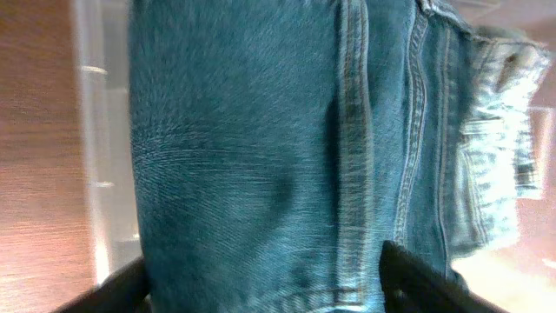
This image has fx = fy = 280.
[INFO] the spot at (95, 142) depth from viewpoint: 0.240 m
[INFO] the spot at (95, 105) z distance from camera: 0.236 m
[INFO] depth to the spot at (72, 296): 0.252 m
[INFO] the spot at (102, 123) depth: 0.240 m
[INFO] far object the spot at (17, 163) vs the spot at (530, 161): the spot at (530, 161)
